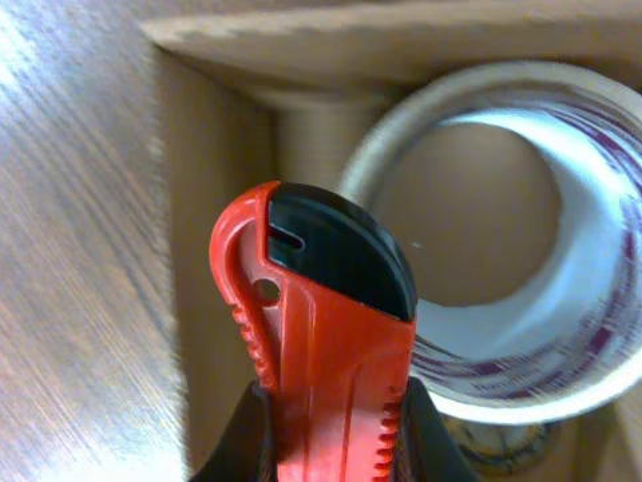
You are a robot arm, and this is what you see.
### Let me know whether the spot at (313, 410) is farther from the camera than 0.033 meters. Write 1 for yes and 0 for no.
1

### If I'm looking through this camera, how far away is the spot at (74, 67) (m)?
Approximately 0.187 meters.

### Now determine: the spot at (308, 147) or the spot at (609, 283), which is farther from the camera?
The spot at (308, 147).

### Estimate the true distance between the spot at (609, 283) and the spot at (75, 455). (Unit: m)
Approximately 0.250 meters.

